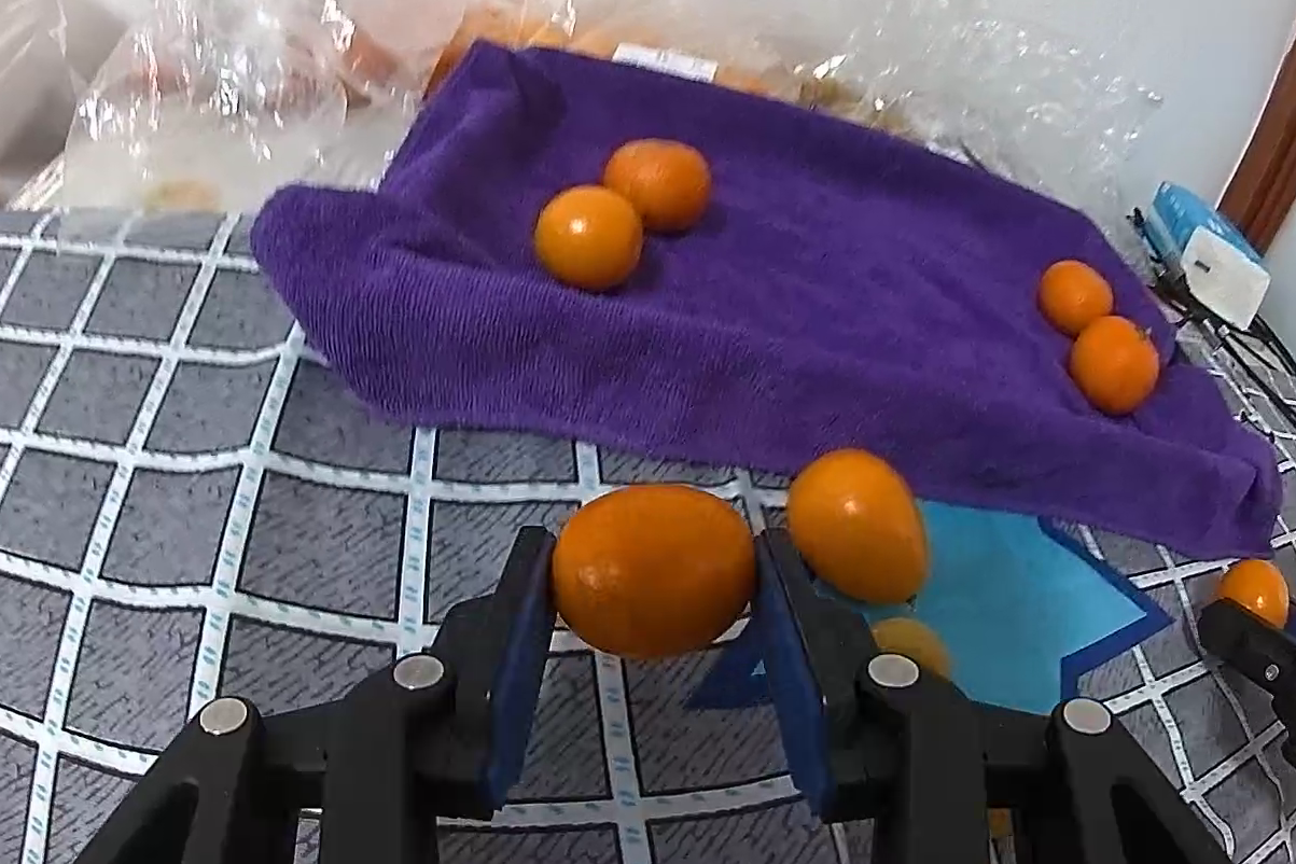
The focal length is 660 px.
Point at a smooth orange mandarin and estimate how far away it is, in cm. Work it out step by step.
Location: (588, 239)
Endpoints: (538, 220), (640, 254)
Size in pixels = sqrt((640 - 538)^2 + (254 - 220)^2) = 108 px
Real size ≈ 3.4 cm
Distance = focal length * real size / size in pixels = 660 * 3.4 / 108 = 20.8 cm
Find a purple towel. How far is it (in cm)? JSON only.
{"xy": [852, 288], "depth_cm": 25.3}
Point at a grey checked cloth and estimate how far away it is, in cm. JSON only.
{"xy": [92, 497], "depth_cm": 12.1}
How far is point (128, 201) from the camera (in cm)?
19.1
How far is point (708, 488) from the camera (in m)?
0.170
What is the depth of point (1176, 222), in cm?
41.8
